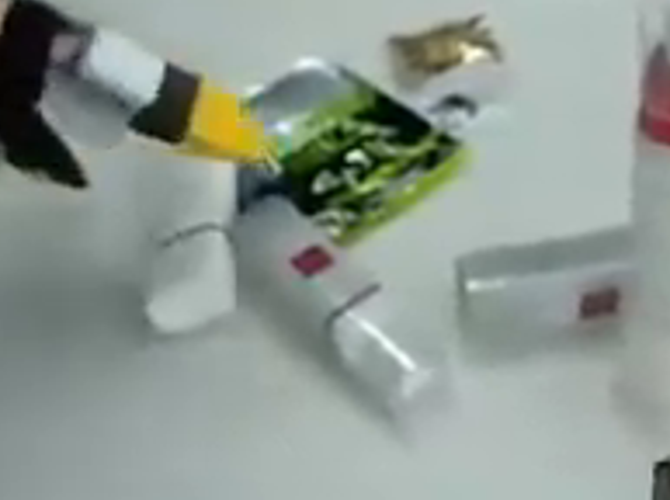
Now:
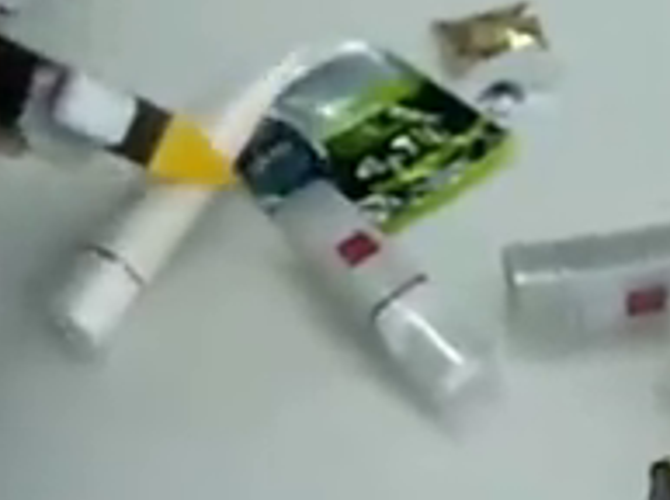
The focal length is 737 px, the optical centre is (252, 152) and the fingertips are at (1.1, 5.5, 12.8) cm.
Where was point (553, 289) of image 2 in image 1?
[505, 295]
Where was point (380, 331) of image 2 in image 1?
[335, 341]
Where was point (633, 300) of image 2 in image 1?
[586, 303]
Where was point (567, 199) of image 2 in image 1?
[519, 207]
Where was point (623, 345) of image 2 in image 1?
[575, 348]
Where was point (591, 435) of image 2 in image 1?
[546, 438]
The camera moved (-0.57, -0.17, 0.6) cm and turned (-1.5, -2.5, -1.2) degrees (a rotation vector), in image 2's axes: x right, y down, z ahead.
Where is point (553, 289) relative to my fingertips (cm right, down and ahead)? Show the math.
In image 1: (505, 295)
Lens distortion: too large to triangulate
Estimated depth ≈ 25.2 cm
Right of the camera ≈ 11.1 cm
Down from the camera ≈ 5.0 cm
From the fingertips = (right, down, depth) - fingertips = (11.1, 5.0, 25.2) - (1.1, 5.5, 12.8) = (10.0, -0.5, 12.4) cm
Would closing now pinch that exact spot? no
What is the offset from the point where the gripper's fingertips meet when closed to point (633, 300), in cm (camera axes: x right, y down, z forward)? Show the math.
In image 1: (586, 303)
Lens distortion: too large to triangulate
Estimated depth ≈ 23.8 cm
Right of the camera ≈ 13.8 cm
Down from the camera ≈ 5.4 cm
From the fingertips = (right, down, depth) - fingertips = (13.8, 5.4, 23.8) - (1.1, 5.5, 12.8) = (12.7, -0.1, 11.0) cm
Would closing now pinch that exact spot? no
